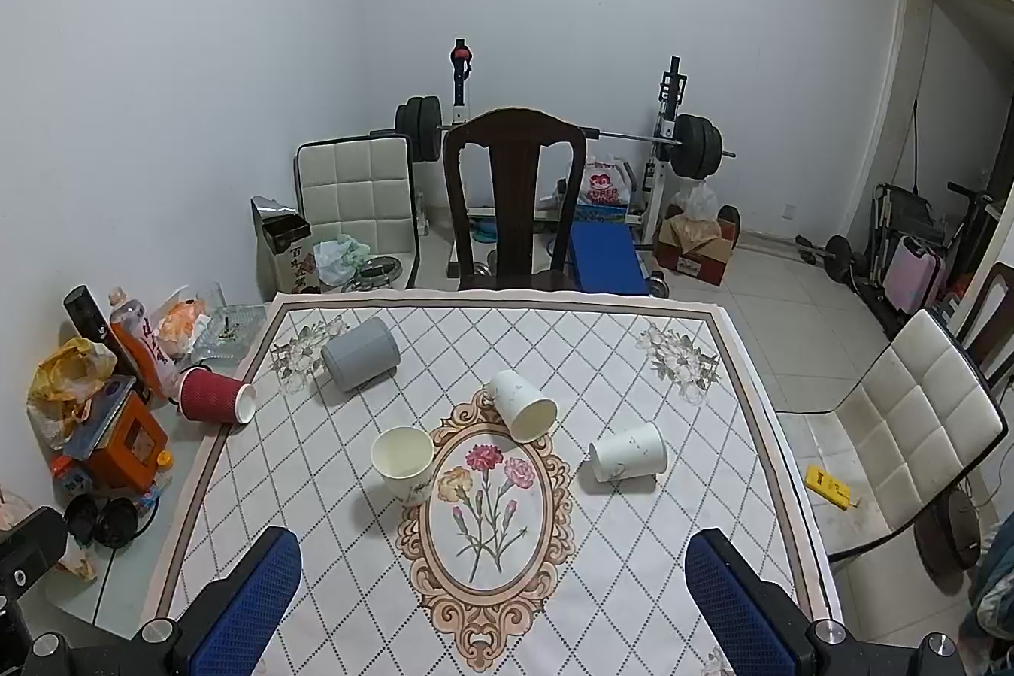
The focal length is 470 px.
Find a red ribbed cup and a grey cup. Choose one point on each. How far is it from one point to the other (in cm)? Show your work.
Red ribbed cup: at (216, 396), depth ~ 61.8 cm
Grey cup: at (361, 355), depth ~ 67.1 cm
Offset in the image plane ~ 23.3 cm
Depth offset = 67.1 - 61.8 = 5.3 cm
Straight-line distance = sqrt(offset in the image plane**2 + depth offset**2) = sqrt(23.3**2 + 5.3**2) = 23.9 cm
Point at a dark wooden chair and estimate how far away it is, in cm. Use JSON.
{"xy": [515, 189], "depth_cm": 131.7}
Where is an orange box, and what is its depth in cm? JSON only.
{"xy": [124, 445], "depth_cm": 52.7}
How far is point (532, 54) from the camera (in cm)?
182.3
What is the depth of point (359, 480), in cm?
60.3
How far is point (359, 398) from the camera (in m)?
0.702
